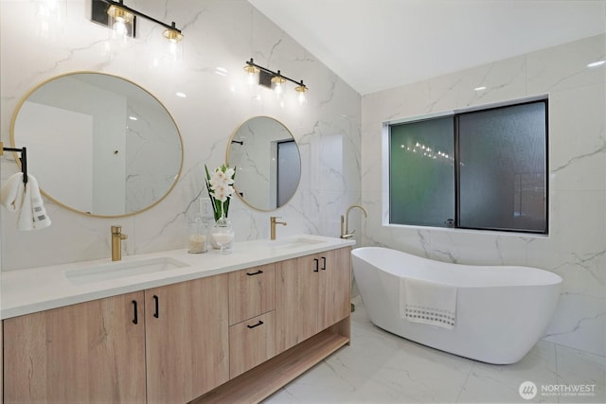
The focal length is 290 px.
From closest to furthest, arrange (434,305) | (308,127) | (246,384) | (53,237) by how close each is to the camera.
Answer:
1. (53,237)
2. (246,384)
3. (434,305)
4. (308,127)

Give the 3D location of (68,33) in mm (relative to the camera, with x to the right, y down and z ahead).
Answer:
(-1214, -873, 1498)

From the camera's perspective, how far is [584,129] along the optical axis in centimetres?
237

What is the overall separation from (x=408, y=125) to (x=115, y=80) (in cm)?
305

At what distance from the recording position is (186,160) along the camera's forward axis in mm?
1983

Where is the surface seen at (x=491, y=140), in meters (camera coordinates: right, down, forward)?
(1.94, -0.63, 2.97)

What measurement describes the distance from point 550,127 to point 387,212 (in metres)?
1.73

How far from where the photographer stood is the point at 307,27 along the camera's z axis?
263cm

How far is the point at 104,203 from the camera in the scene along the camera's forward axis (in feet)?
5.34

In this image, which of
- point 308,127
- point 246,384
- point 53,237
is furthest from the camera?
point 308,127

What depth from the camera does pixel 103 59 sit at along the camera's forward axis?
161 cm

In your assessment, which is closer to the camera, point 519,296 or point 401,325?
point 519,296

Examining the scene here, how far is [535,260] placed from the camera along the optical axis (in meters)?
2.57

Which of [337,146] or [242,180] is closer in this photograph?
[242,180]

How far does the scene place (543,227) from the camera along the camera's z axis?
2.68 meters

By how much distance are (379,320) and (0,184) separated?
9.14 feet

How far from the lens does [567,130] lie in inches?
95.9

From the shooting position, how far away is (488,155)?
299 cm

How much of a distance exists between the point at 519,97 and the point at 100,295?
11.2 feet

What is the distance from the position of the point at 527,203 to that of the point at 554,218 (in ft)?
0.99

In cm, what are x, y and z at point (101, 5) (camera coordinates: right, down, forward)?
(-110, -108, 159)

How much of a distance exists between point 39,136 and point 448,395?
2.75 meters

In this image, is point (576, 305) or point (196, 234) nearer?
point (196, 234)
